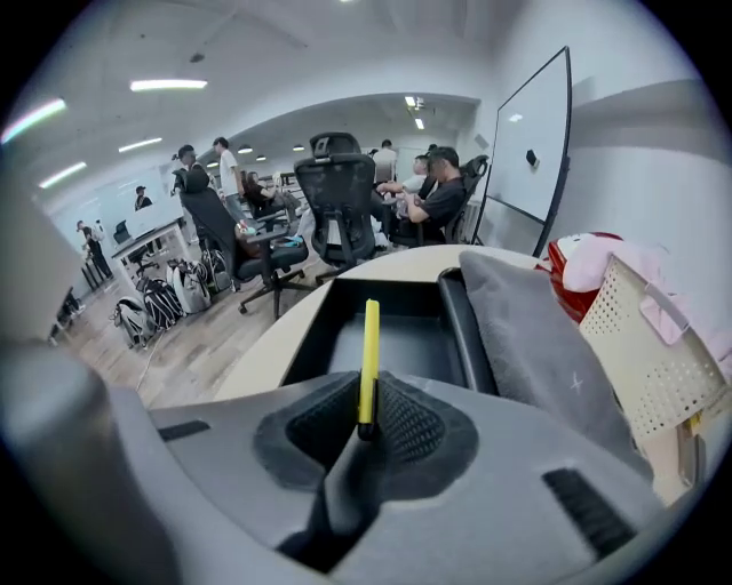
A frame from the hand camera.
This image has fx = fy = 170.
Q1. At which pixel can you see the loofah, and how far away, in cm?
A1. I don't see any loofah in this image.

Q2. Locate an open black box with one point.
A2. x=400, y=339

